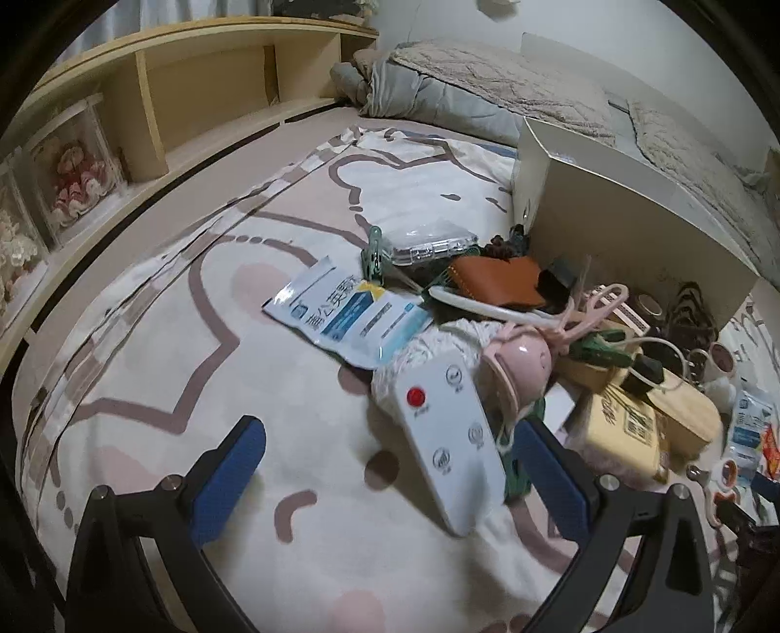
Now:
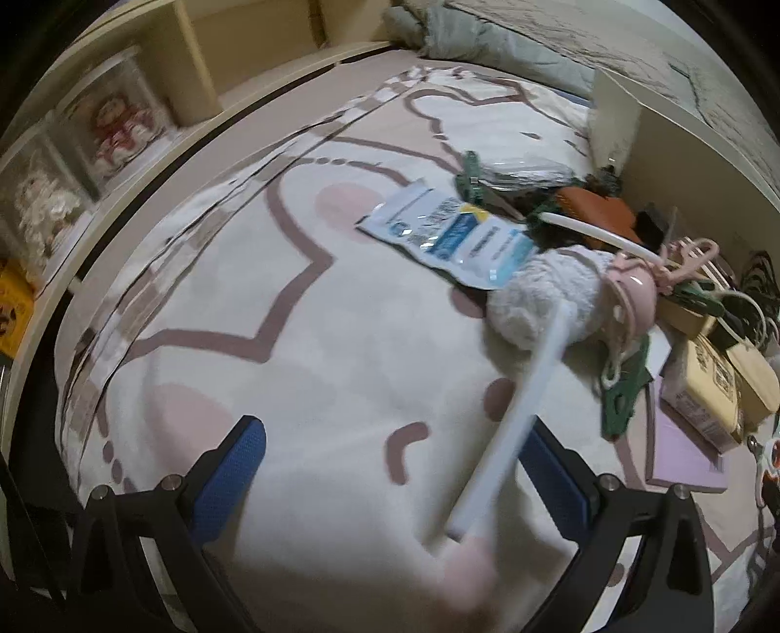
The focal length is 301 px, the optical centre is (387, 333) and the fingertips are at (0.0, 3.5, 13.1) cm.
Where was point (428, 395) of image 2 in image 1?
[316, 467]
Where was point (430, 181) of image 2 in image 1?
[334, 259]
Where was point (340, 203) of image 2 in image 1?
[252, 284]
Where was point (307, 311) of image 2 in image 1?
[216, 389]
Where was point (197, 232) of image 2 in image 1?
[131, 307]
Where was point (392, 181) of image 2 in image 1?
[300, 261]
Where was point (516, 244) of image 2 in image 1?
[408, 319]
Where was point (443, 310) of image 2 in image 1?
[331, 389]
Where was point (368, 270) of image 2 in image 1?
[268, 351]
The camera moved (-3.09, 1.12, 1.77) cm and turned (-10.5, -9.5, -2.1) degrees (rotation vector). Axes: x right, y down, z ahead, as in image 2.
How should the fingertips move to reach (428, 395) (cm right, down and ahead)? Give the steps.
Match in image 1: (316, 467)
Lens distortion: too large to triangulate
Estimated depth ~ 12.4 cm
Right of the camera = (x - centre x) * depth / focal length = (428 - 387) * 12.4 / 301 = 1.7 cm
Down from the camera = (y - centre y) * depth / focal length = (395 - 333) * 12.4 / 301 = 2.6 cm
Offset = (right, down, depth) - fingertips = (1.7, 2.6, 12.4) - (0.0, 3.5, 13.1) = (1.7, -0.9, -0.7) cm
Between the fingers? maybe
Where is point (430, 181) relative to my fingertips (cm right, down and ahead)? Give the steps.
Match in image 1: (334, 259)
Lens distortion: too large to triangulate
Estimated depth ~ 19.5 cm
Right of the camera ~ 3.1 cm
Down from the camera ~ -11.0 cm
Offset = (right, down, depth) - fingertips = (3.1, -11.0, 19.5) - (0.0, 3.5, 13.1) = (3.1, -14.5, 6.4) cm
Between the fingers? no
